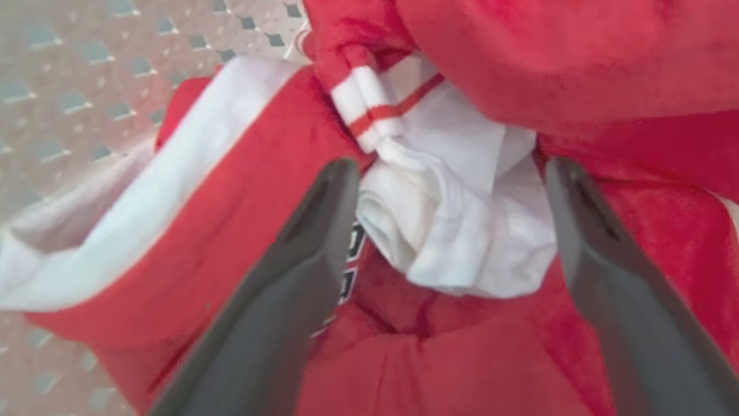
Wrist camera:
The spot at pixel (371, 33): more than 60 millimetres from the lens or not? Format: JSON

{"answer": true}

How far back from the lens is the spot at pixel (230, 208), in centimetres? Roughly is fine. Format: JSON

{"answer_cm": 12}

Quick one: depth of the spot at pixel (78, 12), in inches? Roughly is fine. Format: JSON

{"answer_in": 5}

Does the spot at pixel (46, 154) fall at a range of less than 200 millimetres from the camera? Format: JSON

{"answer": true}

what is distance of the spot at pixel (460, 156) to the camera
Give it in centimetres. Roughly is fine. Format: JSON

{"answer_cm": 12}

